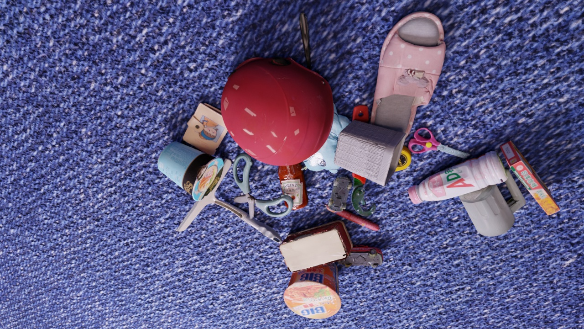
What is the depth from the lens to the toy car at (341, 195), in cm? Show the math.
Edges: (345, 176), (335, 211)
True size parallel to the image plane ~ 8.5 cm
Size in pixels = sqrt((345 - 335)**2 + (211 - 176)**2) = 36 px
Focal length ~ 420 px
Distance from the camera = focal length * true size / size in pixels = 420 * 8.5 / 36 = 99.2 cm
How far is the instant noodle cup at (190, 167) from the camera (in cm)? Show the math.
Edges: (157, 161), (216, 183)
True size parallel to the image plane ~ 14.4 cm
Size in pixels = sqrt((216 - 157)**2 + (183 - 161)**2) = 63 px
Distance from the camera = focal length * true size / size in pixels = 420 * 14.4 / 63 = 96.0 cm
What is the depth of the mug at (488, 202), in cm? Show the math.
Edges: (471, 221), (521, 192)
True size parallel to the image plane ~ 12.4 cm
Size in pixels = sqrt((521 - 471)**2 + (221 - 192)**2) = 58 px
Distance from the camera = focal length * true size / size in pixels = 420 * 12.4 / 58 = 89.8 cm
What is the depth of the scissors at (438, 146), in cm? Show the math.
Edges: (408, 148), (469, 154)
True size parallel to the image plane ~ 13.1 cm
Size in pixels = sqrt((469 - 408)**2 + (154 - 148)**2) = 61 px
Distance from the camera = focal length * true size / size in pixels = 420 * 13.1 / 61 = 90.2 cm
